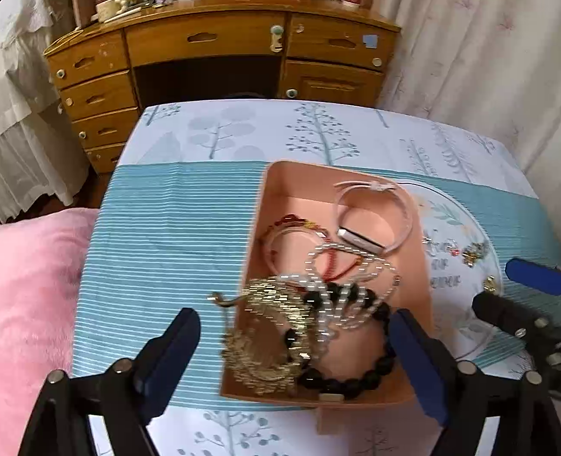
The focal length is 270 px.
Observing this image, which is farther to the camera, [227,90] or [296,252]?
[227,90]

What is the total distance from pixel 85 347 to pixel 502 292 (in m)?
0.411

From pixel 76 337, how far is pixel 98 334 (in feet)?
0.084

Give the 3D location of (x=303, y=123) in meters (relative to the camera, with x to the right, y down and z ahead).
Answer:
(0.028, -0.133, 0.318)

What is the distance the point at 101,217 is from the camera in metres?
0.224

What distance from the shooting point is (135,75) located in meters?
0.678

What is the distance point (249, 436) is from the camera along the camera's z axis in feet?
0.458

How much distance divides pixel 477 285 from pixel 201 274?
0.874 ft

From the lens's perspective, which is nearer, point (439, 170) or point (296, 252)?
point (296, 252)

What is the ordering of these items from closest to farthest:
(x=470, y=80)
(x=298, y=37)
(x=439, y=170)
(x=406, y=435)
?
1. (x=406, y=435)
2. (x=439, y=170)
3. (x=470, y=80)
4. (x=298, y=37)

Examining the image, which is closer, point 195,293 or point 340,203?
point 195,293

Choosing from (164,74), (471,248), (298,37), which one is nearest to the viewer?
(471,248)

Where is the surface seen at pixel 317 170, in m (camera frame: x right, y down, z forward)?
(0.030, -0.048, 0.217)

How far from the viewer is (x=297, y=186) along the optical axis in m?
0.236

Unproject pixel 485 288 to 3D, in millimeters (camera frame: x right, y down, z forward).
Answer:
(213, 60, 210)

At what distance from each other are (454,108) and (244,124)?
0.517 meters

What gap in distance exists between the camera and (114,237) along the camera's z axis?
0.701ft

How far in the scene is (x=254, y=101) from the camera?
0.339 m

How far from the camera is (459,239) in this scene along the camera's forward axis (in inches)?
9.53

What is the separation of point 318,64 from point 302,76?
68 millimetres

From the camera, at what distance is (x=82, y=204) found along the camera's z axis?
0.964 m

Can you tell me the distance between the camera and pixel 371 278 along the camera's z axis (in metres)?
0.207
